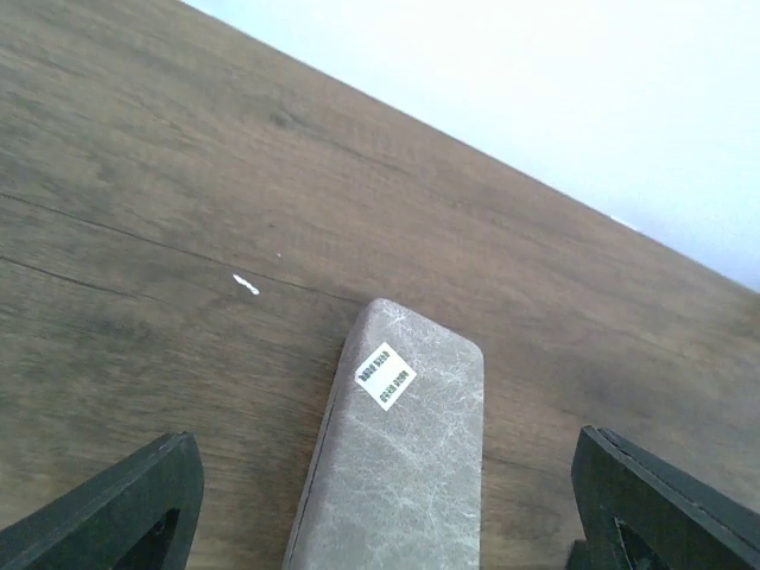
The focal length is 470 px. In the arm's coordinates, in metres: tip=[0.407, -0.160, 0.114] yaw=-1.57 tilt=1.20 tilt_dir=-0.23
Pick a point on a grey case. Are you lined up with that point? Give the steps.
Grey case: pixel (392, 489)
Where the gripper would land if it went straight down: (242, 551)
Gap right in the picture ~ 0.042 m
Gap up in the picture ~ 0.018 m
Picture right, in the arm's axes = (cos(yaw), sin(yaw)) = (cos(-1.57), sin(-1.57)) = (0.001, -1.000)
Picture up, in the arm's axes = (-sin(yaw), cos(yaw)) = (1.000, 0.001)
Move = gap right * picture right + gap up * picture up = 0.042 * (0.001, -1.000) + 0.018 * (1.000, 0.001) = (0.018, -0.042) m
New position = tip + move = (0.407, -0.160) + (0.018, -0.042) = (0.425, -0.202) m
Distance to move = sqrt(0.018**2 + (-0.042)**2) = 0.046 m
Lined up (within 0.02 m)? 0.046 >= 0.02, so no
